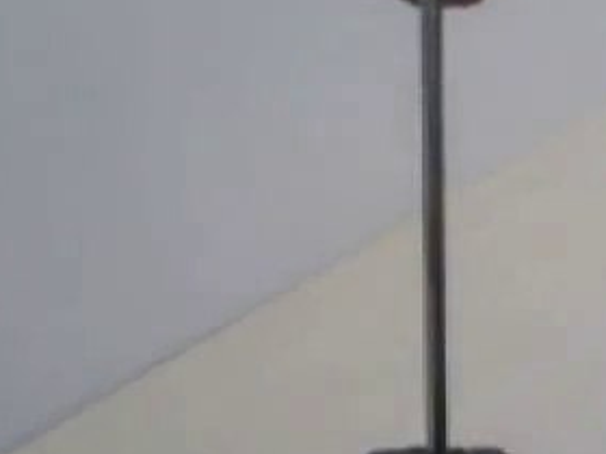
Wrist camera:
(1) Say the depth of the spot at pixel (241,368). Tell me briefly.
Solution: Approximately 55.3cm.
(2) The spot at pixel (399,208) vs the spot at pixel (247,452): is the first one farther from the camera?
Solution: Yes.
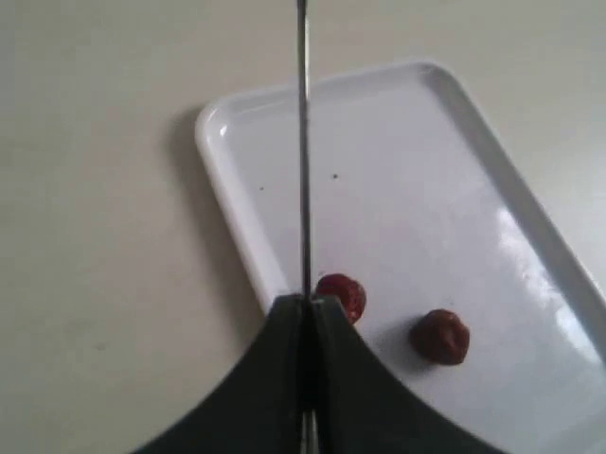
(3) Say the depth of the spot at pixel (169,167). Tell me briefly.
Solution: Approximately 26.2cm.
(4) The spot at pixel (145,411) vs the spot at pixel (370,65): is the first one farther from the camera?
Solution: No.
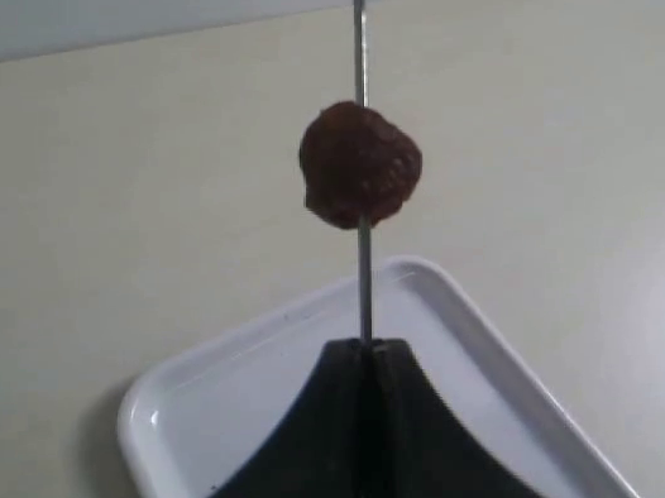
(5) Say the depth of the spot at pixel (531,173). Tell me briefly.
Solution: Approximately 44.9cm.
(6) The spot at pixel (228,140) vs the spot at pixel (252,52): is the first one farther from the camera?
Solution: No.
